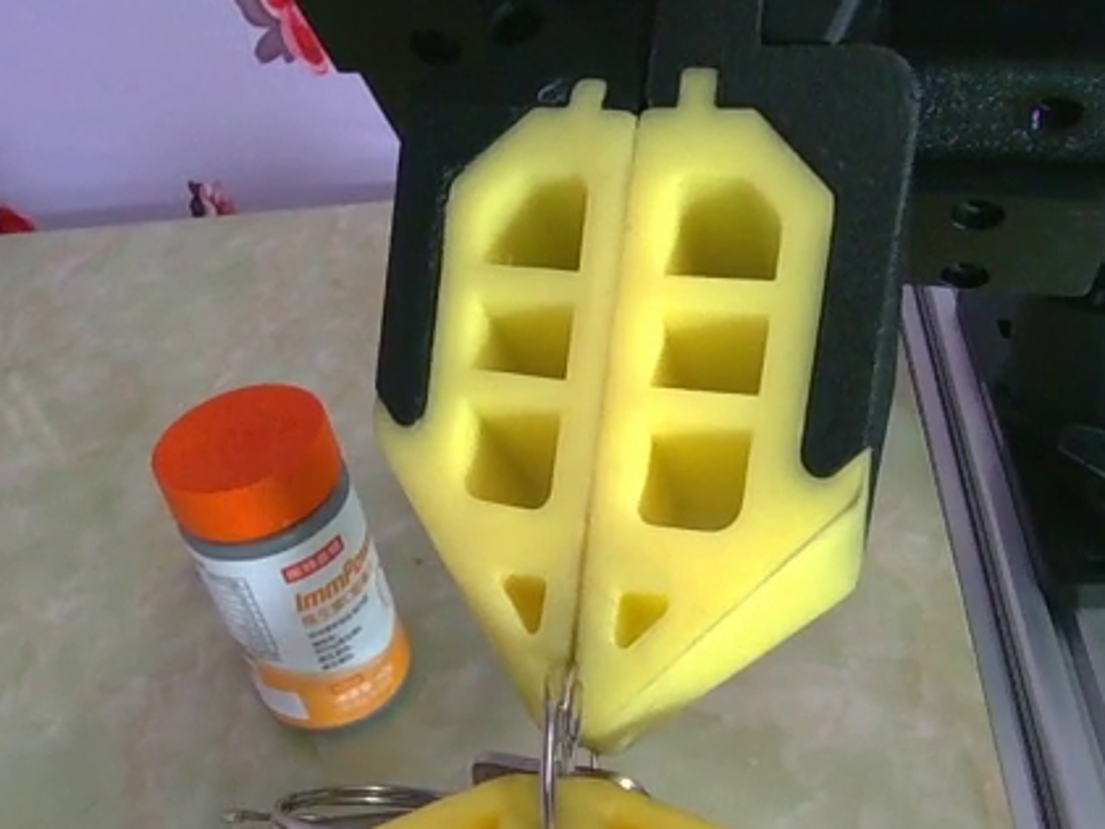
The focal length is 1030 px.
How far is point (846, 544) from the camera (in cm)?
9.9
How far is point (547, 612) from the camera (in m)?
0.103
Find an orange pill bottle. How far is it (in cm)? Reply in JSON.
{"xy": [284, 554], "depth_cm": 29.3}
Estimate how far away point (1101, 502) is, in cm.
35.3
